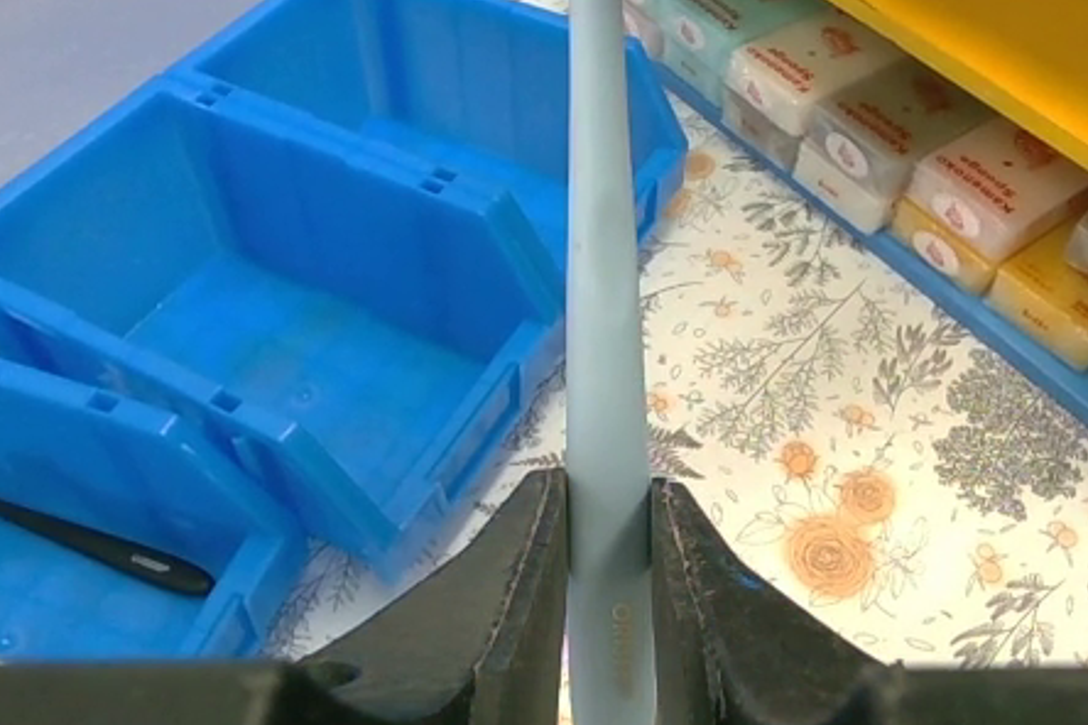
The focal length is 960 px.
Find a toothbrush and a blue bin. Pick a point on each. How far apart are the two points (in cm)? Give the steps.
Toothbrush: pixel (606, 405), depth ≈ 13.5 cm
Blue bin: pixel (346, 312), depth ≈ 54.0 cm
Difference in the image plane ≈ 15.7 cm
Depth difference = 54.0 - 13.5 = 40.5 cm
Straight-line distance = √(difference in the image plane² + depth difference²) = √(15.7² + 40.5²) = 43.4 cm
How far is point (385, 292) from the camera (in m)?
0.516
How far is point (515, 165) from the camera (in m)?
0.622
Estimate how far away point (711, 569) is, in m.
0.102
